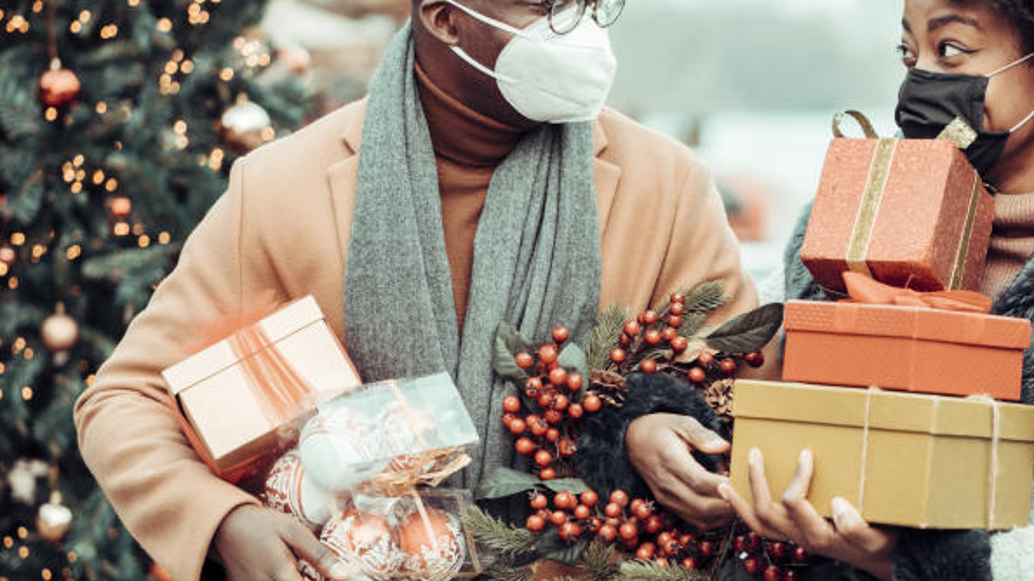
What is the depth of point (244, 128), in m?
3.873
